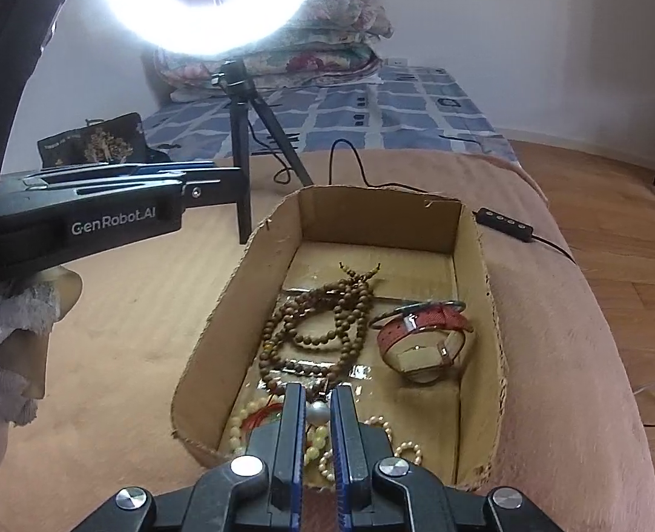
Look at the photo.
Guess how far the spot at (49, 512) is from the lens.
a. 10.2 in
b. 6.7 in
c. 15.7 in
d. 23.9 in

b

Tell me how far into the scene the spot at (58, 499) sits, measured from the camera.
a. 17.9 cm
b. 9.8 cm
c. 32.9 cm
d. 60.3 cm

a

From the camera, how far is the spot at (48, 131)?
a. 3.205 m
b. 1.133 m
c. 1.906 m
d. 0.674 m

d

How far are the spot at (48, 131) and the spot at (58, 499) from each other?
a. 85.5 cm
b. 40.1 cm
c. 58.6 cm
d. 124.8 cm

a

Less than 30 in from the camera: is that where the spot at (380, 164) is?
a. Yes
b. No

a

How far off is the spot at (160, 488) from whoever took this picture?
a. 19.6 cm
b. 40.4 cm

a

